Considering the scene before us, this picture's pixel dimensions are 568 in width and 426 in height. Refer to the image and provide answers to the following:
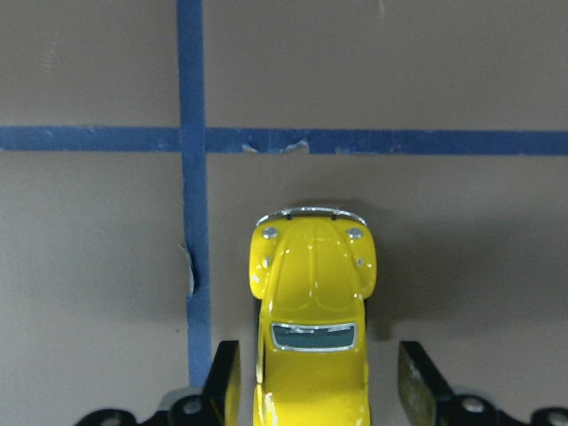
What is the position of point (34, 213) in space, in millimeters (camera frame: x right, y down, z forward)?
(-108, 0, 175)

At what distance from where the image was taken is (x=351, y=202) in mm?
174

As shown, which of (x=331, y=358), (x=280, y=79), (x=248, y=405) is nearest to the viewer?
(x=331, y=358)

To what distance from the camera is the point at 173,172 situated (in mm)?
172

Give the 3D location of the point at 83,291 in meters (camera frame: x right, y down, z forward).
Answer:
(-0.089, 0.035, 0.179)

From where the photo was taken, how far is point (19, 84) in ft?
0.548

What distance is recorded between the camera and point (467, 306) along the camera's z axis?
180 mm

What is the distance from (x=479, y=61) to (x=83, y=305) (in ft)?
0.644

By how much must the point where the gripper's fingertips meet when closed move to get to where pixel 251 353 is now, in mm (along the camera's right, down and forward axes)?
(-28, 5, 23)

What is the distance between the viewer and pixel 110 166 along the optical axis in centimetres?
17.2

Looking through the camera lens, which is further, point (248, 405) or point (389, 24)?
point (248, 405)

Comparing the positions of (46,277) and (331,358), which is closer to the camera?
(331,358)

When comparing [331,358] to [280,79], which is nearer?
[331,358]

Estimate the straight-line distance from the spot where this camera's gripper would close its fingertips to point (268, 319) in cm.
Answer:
3.0

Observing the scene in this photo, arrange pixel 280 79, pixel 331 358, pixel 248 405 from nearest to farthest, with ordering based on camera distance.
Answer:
pixel 331 358 < pixel 280 79 < pixel 248 405

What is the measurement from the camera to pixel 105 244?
0.176 m

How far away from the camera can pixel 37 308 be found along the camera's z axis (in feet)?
0.592

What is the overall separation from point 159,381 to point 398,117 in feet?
0.511

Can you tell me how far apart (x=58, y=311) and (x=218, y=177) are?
0.307ft

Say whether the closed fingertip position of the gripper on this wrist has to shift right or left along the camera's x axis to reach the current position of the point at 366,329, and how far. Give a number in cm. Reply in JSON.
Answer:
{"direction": "right", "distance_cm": 2.3}

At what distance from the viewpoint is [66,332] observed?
182mm

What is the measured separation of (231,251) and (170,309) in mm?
37

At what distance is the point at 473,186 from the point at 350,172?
0.172 ft

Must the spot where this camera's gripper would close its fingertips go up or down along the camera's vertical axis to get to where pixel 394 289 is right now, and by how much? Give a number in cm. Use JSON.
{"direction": "up", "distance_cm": 2.5}

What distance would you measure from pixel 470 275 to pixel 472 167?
4.7 cm

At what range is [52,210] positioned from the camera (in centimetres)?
17.4

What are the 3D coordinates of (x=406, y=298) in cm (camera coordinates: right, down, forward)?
(5.2, 3.8, 18.0)
